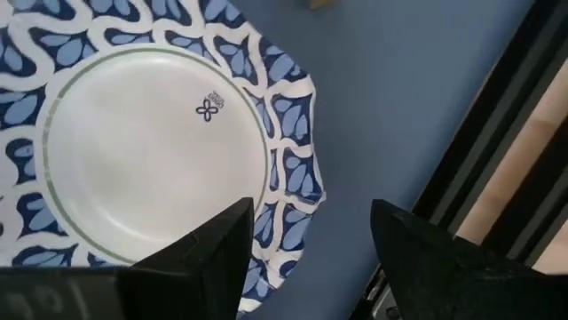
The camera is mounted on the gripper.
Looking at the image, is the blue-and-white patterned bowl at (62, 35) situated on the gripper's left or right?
Left.
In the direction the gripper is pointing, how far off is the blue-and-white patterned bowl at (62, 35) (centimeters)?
Around 5.6 centimeters.
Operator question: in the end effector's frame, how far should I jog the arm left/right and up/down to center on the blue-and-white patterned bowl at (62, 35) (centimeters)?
Left by 12.0 centimeters, up by 6.5 centimeters.
